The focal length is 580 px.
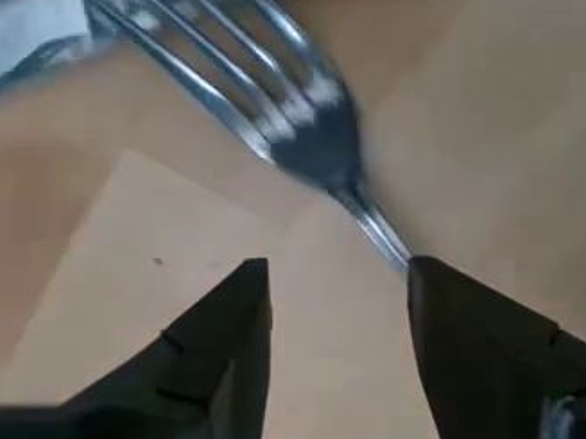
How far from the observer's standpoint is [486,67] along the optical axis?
135 mm

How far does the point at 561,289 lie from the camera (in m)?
0.167

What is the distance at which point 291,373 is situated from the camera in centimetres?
18.4

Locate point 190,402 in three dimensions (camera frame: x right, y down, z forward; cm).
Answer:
(-1.0, 1.8, 5.8)

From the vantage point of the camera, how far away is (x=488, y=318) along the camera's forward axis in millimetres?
79

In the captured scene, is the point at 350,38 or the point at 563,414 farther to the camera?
the point at 350,38

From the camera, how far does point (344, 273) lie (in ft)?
0.541

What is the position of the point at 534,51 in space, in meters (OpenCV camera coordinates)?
(0.056, -0.039, 0.133)

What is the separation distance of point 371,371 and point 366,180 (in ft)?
0.219

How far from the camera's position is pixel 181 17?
0.128 meters

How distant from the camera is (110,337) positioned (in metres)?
0.178

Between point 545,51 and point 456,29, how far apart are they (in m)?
0.022

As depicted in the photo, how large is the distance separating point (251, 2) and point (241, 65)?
0.048ft

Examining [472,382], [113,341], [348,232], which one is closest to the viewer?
[472,382]

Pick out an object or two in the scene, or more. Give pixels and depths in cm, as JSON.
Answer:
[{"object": "shiny silver fork", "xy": [314, 142], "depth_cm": 14.2}]

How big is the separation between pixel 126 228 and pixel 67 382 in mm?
64

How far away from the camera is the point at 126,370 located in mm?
65

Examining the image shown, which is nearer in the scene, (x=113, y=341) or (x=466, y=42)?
(x=466, y=42)
